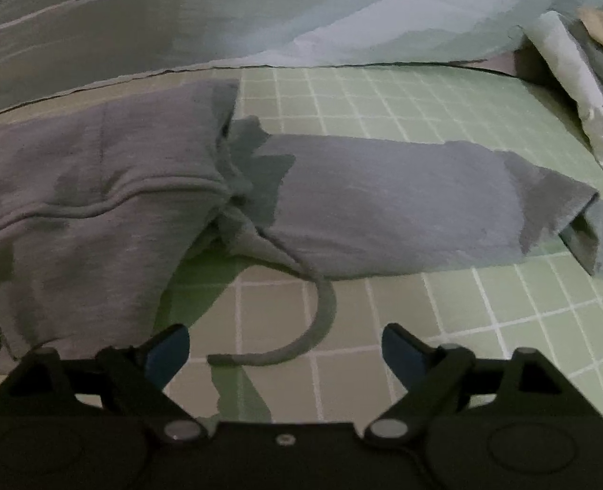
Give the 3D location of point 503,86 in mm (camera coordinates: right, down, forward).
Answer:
(310, -241, 441)

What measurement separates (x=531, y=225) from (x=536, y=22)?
38.6 cm

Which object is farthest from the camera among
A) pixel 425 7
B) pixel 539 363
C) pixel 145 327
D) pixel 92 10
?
pixel 425 7

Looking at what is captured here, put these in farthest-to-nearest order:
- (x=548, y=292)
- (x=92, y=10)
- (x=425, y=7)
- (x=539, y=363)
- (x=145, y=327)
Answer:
(x=425, y=7)
(x=92, y=10)
(x=548, y=292)
(x=145, y=327)
(x=539, y=363)

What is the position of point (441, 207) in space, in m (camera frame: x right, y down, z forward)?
(0.109, -0.029, 0.263)

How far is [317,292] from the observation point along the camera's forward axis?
0.700ft

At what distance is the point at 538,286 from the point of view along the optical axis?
0.22 m

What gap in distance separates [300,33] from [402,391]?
1.341 feet

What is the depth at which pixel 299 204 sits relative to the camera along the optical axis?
10.18 inches

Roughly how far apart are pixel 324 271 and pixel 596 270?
0.769 ft

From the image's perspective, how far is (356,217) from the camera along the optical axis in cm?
25.3

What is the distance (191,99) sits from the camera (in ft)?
0.70

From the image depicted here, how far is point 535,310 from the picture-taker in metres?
0.20

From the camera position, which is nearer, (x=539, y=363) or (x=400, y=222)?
(x=539, y=363)

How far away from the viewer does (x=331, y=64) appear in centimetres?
41.8

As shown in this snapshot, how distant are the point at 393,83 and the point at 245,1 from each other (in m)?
0.21

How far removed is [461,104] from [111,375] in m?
0.45

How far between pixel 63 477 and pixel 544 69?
70.7cm

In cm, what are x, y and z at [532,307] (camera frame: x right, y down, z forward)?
(16.0, 4.3, 20.7)

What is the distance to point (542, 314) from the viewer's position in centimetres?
20.3

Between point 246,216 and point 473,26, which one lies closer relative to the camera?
point 246,216

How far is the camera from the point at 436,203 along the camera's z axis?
0.27m

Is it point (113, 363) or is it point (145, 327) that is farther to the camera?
point (145, 327)
